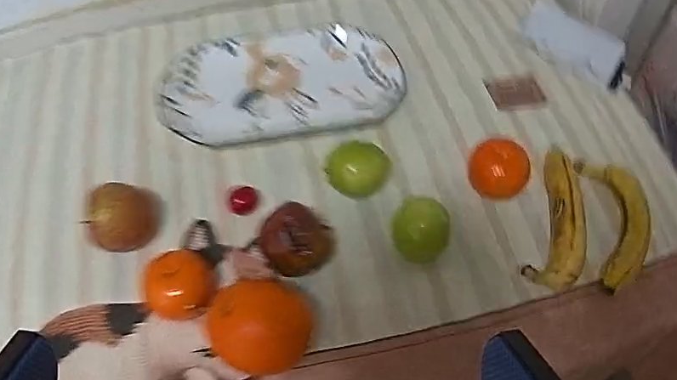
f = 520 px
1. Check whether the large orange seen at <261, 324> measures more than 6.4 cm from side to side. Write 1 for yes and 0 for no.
1
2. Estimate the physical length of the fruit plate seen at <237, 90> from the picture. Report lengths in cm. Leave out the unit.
28.0
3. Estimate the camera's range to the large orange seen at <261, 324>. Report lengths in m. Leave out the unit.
0.378
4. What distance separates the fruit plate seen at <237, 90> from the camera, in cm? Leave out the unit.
59.1
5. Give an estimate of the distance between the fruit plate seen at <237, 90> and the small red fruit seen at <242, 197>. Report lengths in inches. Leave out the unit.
6.0
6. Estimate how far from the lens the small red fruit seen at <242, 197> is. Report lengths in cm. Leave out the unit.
49.7
